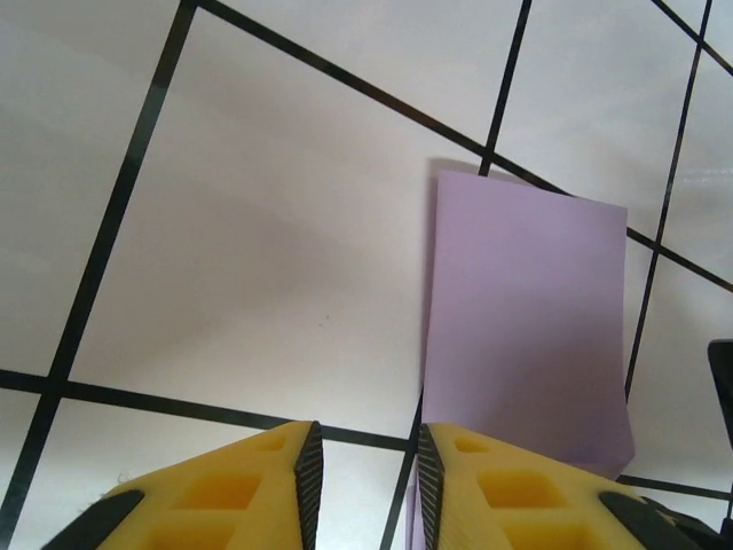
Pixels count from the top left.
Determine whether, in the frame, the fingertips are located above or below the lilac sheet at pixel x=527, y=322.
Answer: The fingertips appear below the lilac sheet at pixel x=527, y=322 in the frame.
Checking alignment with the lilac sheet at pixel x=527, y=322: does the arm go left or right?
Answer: Going by the photo, right.
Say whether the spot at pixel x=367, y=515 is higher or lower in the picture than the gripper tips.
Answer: In the picture, the spot at pixel x=367, y=515 appears lower than the gripper tips.
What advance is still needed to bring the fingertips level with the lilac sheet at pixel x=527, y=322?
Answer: 7.1 cm or so.
